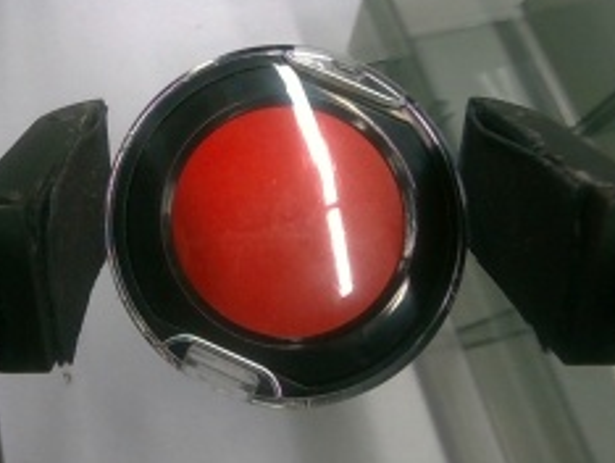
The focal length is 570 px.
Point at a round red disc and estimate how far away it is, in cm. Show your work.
Position in the image: (287, 224)
Opposite edges: (287, 106), (287, 338)
Size in pixels = 338 - 106 = 232 px
Physical size: about 3.5 cm
Distance from the camera = focal length * physical size / size in pixels = 570 * 3.5 / 232 = 8.6 cm
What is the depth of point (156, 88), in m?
0.18
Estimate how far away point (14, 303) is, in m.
0.07
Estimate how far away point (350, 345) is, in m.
0.08
